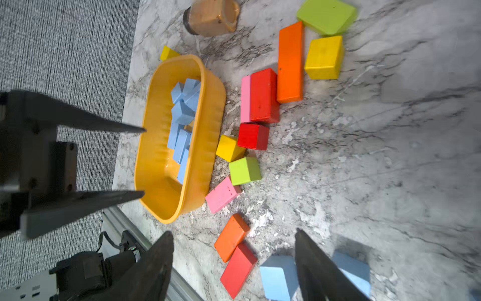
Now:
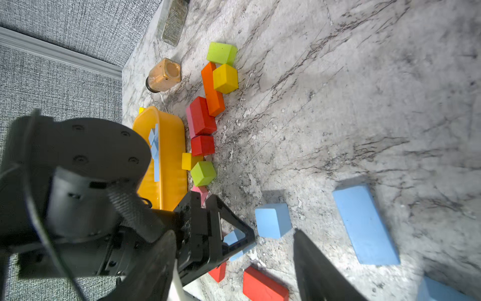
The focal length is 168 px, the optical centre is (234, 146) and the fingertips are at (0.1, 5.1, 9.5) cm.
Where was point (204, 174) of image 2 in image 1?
[250, 177]
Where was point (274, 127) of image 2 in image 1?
[387, 161]
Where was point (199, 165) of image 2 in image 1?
[246, 162]
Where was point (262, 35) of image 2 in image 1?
[419, 10]
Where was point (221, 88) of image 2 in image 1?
[315, 72]
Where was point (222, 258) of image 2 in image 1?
out of view
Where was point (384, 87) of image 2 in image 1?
out of view
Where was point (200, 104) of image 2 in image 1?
[269, 81]
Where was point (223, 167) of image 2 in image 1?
[275, 174]
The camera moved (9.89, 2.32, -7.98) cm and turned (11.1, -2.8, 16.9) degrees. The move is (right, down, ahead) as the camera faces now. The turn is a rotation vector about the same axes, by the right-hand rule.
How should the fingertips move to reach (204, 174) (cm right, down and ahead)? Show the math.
Same point in image 1: (250, 177)
Lens distortion: small
With the camera's turn undone = (250, 177) rotated by (-11.1, 2.8, -16.9) degrees = (273, 204)
Shift in x = 273 - 204 = 69 px
Pixels from centre = 273 - 234 = 39 px
Depth = (focal length * move right - pixels from centre * move ahead) / shift = (168 * 9.89 - 39 * (-7.98)) / 69 = (1661.52 - (-311.22)) / 69 = 1972.74 / 69 = 28.6 cm
Right of the camera: about -5.1 cm
Down from the camera: about 4.6 cm
Offset = (right, down, depth) - fingertips = (-5.1, 4.6, 28.6) - (0.1, 5.1, 9.5) = (-5.2, -0.5, 19.1) cm
Is that point where the fingertips would close? no
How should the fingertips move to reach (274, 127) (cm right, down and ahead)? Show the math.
Same point in image 1: (387, 161)
Lens distortion: small
With the camera's turn undone = (387, 161) rotated by (-11.1, 2.8, -16.9) degrees = (407, 146)
Shift in x = 407 - 274 = 133 px
Pixels from centre = 407 - 234 = 173 px
Depth = (focal length * move right - pixels from centre * move ahead) / shift = (168 * 9.89 - 173 * (-7.98)) / 133 = (1661.52 - (-1380.54)) / 133 = 3042.06 / 133 = 22.9 cm
Right of the camera: about 5.5 cm
Down from the camera: about -2.4 cm
Offset = (right, down, depth) - fingertips = (5.5, -2.4, 22.9) - (0.1, 5.1, 9.5) = (5.4, -7.5, 13.4) cm
Is that point where the fingertips would close? no
